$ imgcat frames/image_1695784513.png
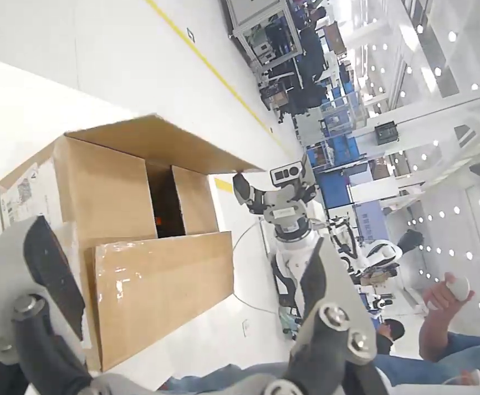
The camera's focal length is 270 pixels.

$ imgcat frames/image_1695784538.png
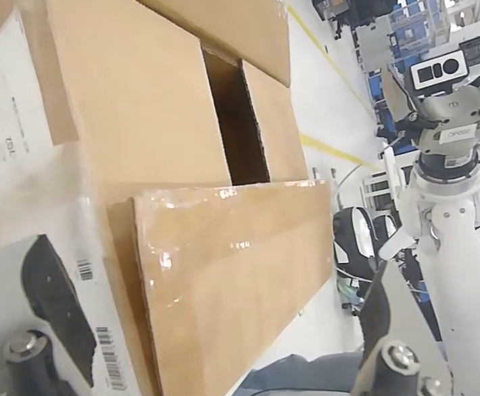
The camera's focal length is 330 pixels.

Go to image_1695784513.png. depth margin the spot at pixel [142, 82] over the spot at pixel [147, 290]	1.52 meters
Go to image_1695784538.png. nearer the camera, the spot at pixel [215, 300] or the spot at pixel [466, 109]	the spot at pixel [215, 300]
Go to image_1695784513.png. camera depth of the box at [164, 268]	0.31 meters
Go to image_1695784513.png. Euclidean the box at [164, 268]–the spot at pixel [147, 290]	0.04 meters
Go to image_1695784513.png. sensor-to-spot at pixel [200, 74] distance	2.78 meters
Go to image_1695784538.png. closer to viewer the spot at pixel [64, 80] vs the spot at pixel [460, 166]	the spot at pixel [64, 80]
